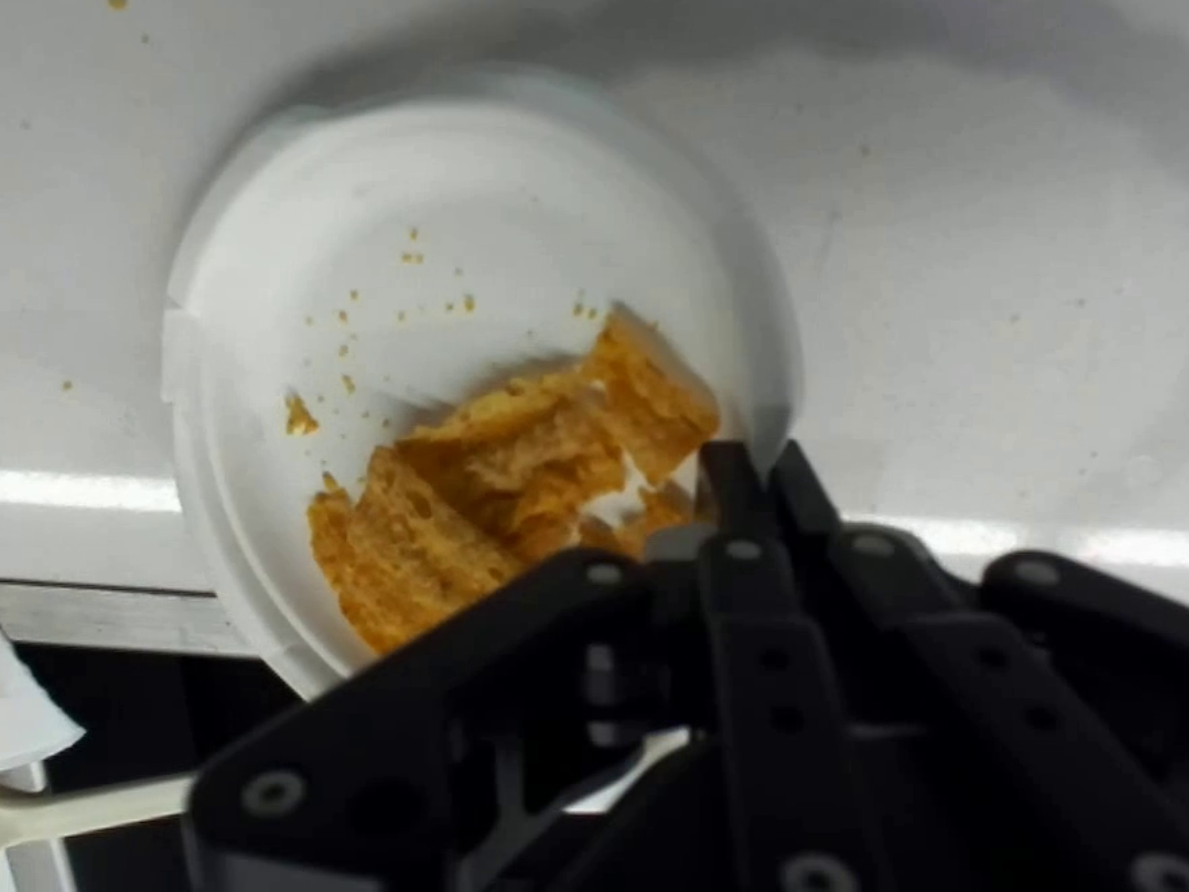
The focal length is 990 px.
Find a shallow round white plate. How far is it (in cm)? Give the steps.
Position in the image: (431, 227)
Endpoints: (176, 468), (721, 184)
Apparent size = sqrt((721 - 176)**2 + (468 - 184)**2) = 615 px
Real size ~ 12.0 cm
Depth = focal length * real size / apparent size = 990 * 12.0 / 615 = 19.3 cm
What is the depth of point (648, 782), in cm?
9.1
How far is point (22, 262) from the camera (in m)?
0.219
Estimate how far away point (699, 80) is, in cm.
18.8
